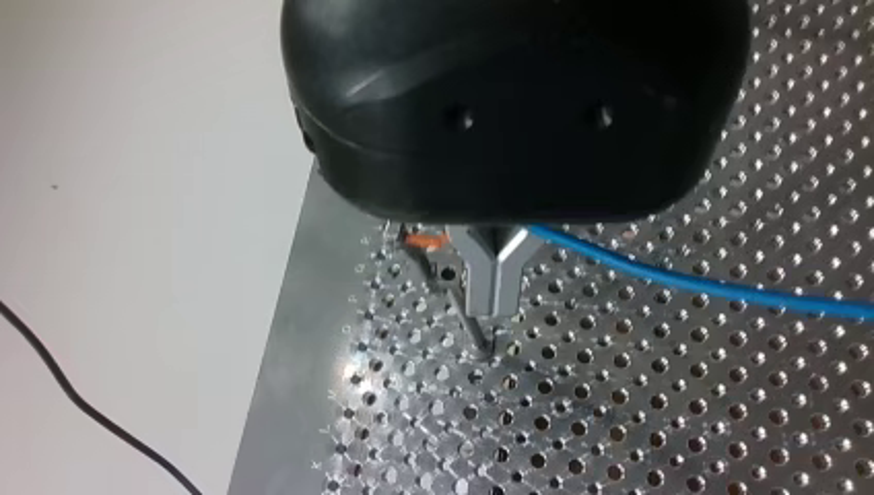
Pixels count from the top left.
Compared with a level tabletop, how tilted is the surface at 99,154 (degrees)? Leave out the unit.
0

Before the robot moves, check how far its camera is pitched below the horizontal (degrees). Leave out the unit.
64

